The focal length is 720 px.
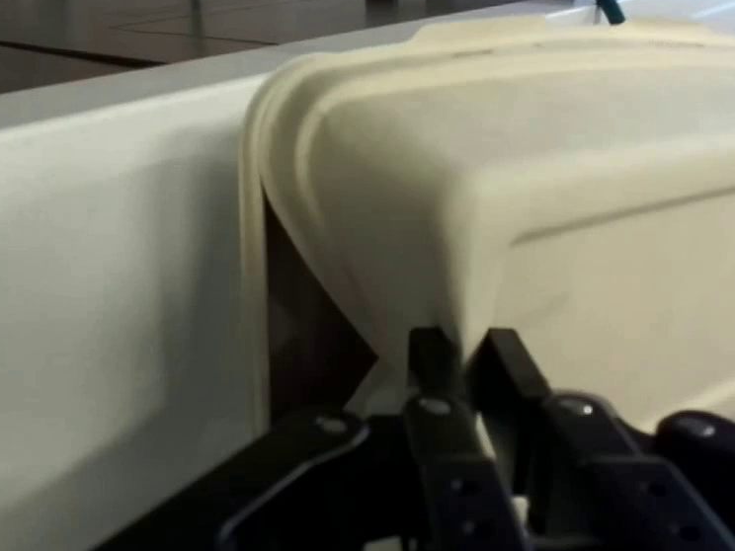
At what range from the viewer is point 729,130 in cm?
19.8

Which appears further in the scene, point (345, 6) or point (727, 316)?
point (345, 6)

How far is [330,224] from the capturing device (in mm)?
170

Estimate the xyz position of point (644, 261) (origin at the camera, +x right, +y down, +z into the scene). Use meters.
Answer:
(0.072, -0.004, 0.194)

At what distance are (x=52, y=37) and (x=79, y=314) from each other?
28.9cm

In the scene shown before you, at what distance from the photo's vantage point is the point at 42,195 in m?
0.169

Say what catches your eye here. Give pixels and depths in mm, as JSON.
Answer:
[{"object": "takeaway food container", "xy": [580, 210], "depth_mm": 169}]

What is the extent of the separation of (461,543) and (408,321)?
0.273 ft

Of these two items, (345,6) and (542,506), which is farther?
(345,6)

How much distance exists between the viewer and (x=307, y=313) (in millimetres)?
195

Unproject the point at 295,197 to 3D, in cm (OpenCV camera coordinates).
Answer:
(-1.7, -1.8, 16.9)

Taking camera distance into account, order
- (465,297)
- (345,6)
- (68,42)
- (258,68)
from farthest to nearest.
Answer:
(345,6) > (68,42) > (258,68) > (465,297)

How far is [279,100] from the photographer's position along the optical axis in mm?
171

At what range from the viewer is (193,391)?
0.747ft

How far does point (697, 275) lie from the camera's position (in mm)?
211

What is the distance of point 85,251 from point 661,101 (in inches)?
6.27

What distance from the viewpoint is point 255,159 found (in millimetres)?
171

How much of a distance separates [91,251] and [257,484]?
0.346 ft
